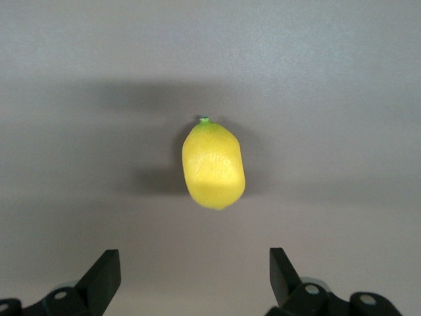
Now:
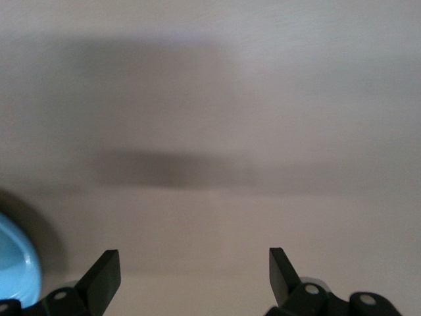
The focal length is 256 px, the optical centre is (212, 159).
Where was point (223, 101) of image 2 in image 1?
[72, 61]
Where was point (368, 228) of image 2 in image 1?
[243, 194]
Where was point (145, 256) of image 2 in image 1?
[33, 221]
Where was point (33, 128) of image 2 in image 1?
out of view
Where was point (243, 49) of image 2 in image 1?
[78, 10]
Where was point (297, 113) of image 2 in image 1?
[141, 70]
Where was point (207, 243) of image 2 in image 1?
[87, 207]
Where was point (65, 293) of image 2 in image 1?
on the gripper
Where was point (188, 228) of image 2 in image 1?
[66, 190]
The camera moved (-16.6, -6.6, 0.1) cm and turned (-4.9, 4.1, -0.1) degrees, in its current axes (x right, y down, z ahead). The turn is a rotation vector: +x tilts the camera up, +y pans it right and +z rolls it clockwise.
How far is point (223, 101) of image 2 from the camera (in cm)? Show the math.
Same point in image 1: (72, 61)
Lens distortion: small
Without the rotation = (72, 61) rotated by (4.9, -4.1, 0.1) degrees = (41, 30)
Shift in x = 41 - 223 = -182 px
Pixels from centre = 41 - 212 = -171 px
Depth = (focal length · move right - pixels from centre · move ahead) / shift = (256 · (-16.6) - (-171) · 0.1) / (-182) = (-4249.6 - (-17.1)) / (-182) = -4232.5 / (-182) = 23.3 cm
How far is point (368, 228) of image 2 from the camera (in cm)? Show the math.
Same point in image 1: (243, 194)
Lens distortion: small
Without the rotation = (243, 194) rotated by (4.9, -4.1, 0.1) degrees = (224, 172)
Shift in x = 224 - 368 = -144 px
Pixels from centre = 224 - 212 = 12 px
Depth = (focal length · move right - pixels from centre · move ahead) / shift = (256 · (-16.6) - 12 · 0.1) / (-144) = (-4249.6 - 1.2) / (-144) = -4250.8 / (-144) = 29.5 cm
